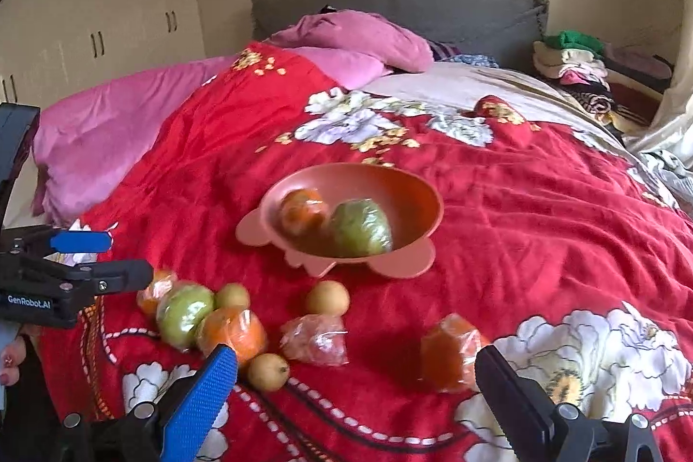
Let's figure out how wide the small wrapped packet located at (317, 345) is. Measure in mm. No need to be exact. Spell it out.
Thirty-seven millimetres
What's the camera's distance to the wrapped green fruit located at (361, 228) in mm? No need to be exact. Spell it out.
One hundred ninety-nine millimetres
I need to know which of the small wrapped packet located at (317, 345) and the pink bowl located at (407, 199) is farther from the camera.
The pink bowl
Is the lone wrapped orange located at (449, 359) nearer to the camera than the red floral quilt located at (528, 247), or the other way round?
The lone wrapped orange
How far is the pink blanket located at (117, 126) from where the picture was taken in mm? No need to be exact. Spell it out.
Three hundred thirty-nine millimetres
